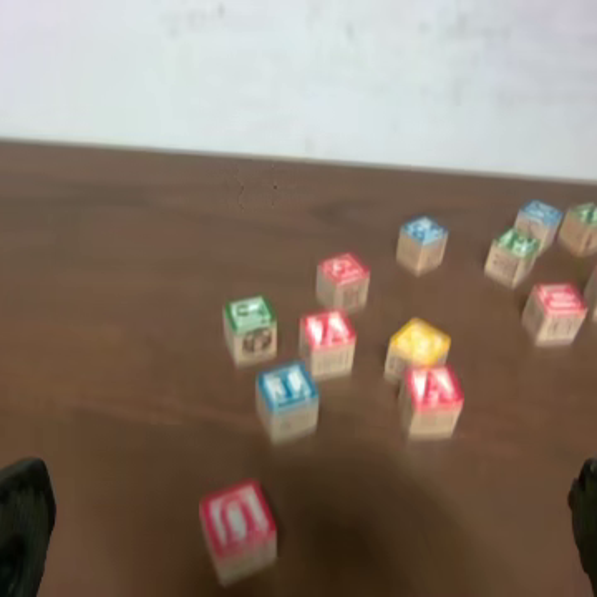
how far to strafe and how far to raise or lower to aim at the red-lettered cube at [232, 511]
A rough figure will do.
4 centimetres to the left; 14 centimetres down.
Which direction and how far sideways to align the fingertips with the yellow-topped cube at [422, 342]? A rough figure will do.
7 centimetres to the right.
Along the tool's pointing axis, how far past the tip is the yellow-topped cube at [422, 342]? A rough figure will do.
About 23 centimetres.
